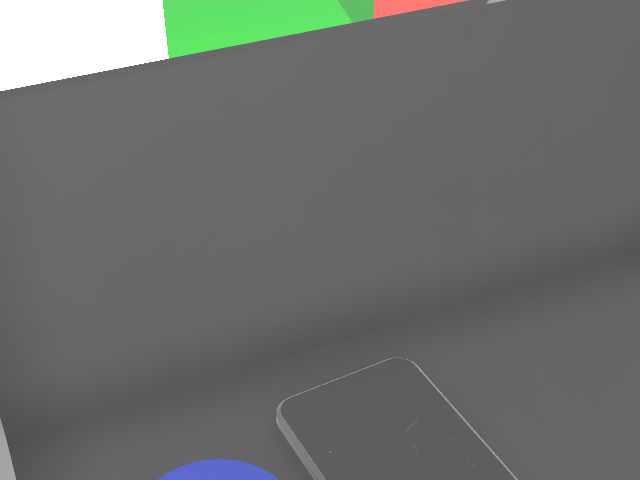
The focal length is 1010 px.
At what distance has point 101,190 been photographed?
1.317 feet

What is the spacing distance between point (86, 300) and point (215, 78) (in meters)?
0.11

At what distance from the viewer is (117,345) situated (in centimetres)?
44.9

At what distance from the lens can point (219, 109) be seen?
403 millimetres

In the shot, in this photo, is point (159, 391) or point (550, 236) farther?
point (550, 236)

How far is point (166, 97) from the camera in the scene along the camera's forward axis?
0.39 meters

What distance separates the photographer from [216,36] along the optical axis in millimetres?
2636

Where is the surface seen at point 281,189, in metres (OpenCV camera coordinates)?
(-0.017, -0.022, 0.438)

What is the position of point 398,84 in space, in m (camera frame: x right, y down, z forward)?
(0.034, -0.066, 0.432)

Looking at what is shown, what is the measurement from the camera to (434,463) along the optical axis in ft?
1.42

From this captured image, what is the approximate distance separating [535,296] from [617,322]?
0.04 metres

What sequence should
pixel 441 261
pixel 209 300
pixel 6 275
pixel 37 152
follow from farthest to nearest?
pixel 441 261, pixel 209 300, pixel 6 275, pixel 37 152

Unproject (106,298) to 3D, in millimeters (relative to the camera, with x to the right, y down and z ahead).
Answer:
(-91, 25, 432)

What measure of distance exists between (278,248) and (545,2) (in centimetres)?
15.9

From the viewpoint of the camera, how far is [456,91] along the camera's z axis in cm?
44.7

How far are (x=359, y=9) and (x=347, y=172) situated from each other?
2397 millimetres

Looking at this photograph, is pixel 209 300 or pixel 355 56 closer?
pixel 355 56

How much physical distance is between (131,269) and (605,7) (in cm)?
24.1

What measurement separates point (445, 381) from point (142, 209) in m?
0.17

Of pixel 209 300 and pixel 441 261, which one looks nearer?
pixel 209 300

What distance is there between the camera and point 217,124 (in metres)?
0.41

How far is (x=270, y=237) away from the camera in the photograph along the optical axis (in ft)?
1.48

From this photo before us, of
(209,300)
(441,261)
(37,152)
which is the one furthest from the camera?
(441,261)
